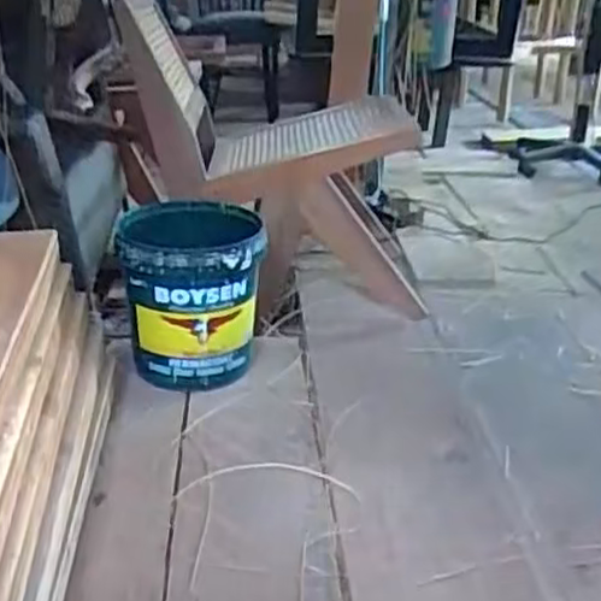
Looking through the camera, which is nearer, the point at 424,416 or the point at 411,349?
the point at 424,416

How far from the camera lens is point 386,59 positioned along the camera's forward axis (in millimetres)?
2752

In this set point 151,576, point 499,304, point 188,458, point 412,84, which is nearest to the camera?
point 151,576

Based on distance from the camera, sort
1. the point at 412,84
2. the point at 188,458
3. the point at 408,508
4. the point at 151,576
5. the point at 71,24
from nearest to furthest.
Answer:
the point at 151,576
the point at 408,508
the point at 188,458
the point at 71,24
the point at 412,84

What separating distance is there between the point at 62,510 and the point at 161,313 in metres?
0.55

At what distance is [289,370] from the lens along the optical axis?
6.145 feet

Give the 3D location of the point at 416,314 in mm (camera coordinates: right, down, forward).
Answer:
(276, 38, 2103)

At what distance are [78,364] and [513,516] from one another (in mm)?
778

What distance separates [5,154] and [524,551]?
1190 millimetres

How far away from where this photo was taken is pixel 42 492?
115.6cm

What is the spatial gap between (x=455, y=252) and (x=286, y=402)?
1.04 m

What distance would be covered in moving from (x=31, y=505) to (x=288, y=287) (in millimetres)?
1225

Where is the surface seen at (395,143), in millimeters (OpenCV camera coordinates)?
(201, -335, 1923)

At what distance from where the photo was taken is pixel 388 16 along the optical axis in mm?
2726

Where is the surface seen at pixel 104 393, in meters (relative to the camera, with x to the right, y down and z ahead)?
(-0.373, 0.176, 1.584)

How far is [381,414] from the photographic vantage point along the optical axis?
166.8cm

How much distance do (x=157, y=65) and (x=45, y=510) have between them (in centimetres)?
110.7

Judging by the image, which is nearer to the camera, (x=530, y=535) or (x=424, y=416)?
(x=530, y=535)

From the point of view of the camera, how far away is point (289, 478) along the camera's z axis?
146.9 cm

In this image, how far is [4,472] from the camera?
3.507ft

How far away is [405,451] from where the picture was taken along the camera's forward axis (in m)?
1.53

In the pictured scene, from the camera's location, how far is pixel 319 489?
1452 millimetres

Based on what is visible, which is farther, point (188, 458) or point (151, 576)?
point (188, 458)
